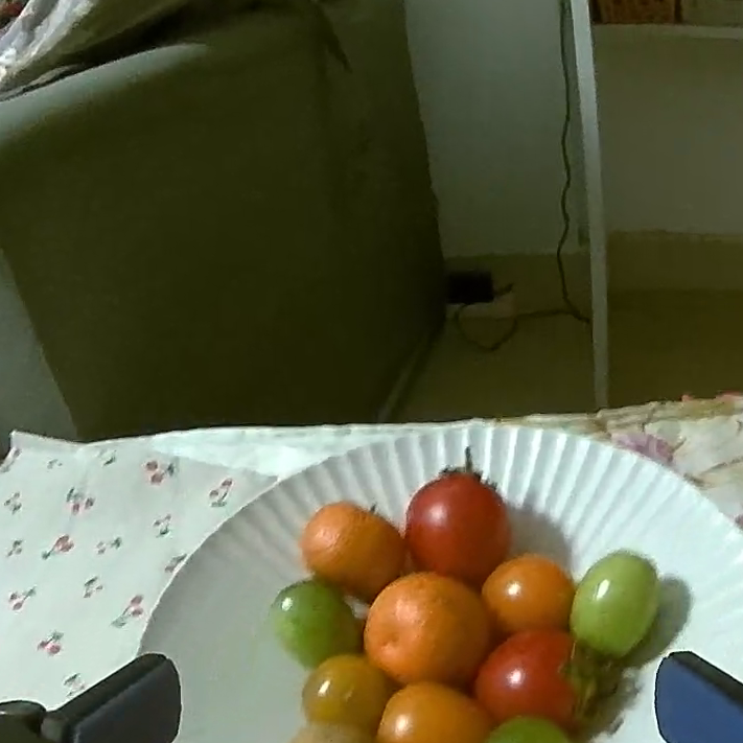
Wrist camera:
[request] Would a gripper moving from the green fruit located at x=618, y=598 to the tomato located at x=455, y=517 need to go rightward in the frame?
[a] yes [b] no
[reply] b
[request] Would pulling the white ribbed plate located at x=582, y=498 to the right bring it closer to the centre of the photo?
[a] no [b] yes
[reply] a
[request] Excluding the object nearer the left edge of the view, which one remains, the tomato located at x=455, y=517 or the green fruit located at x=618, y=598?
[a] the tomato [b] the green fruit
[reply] b
